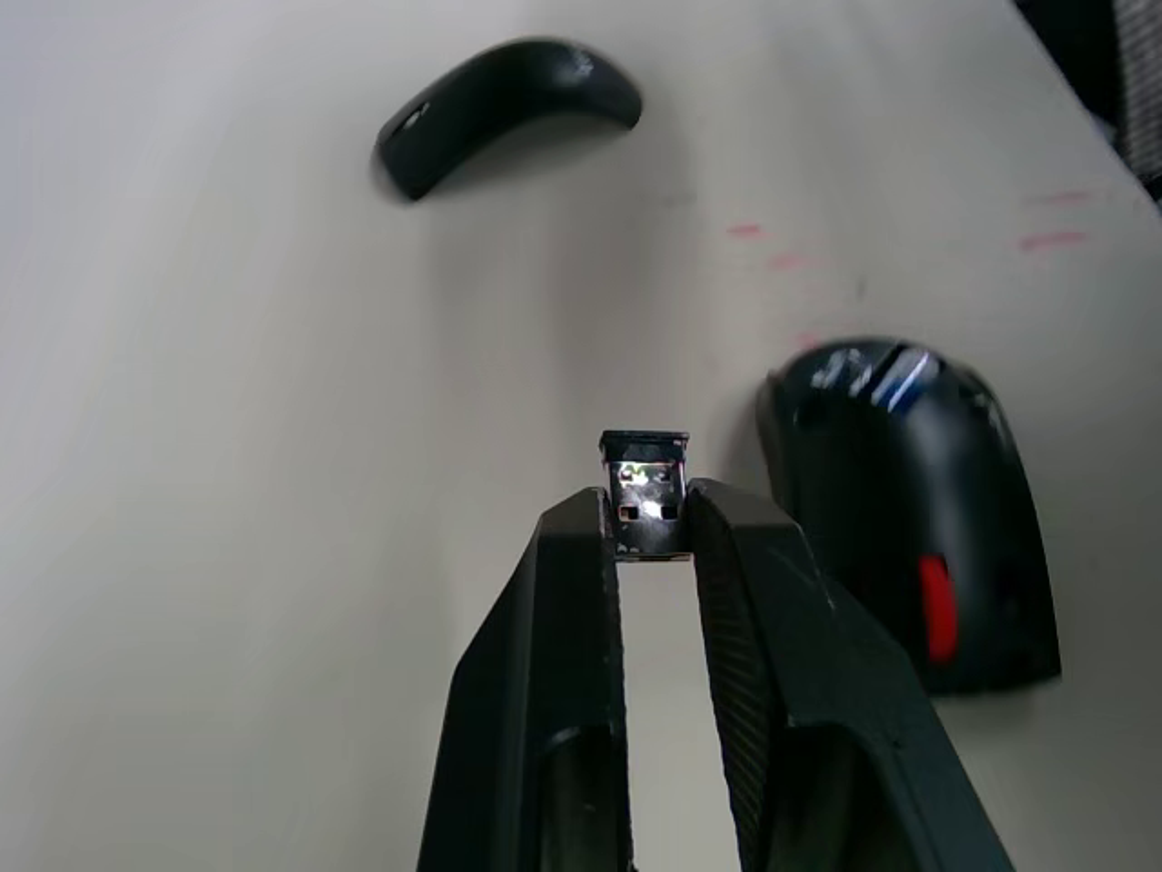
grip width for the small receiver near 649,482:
11 millimetres
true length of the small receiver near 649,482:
18 millimetres
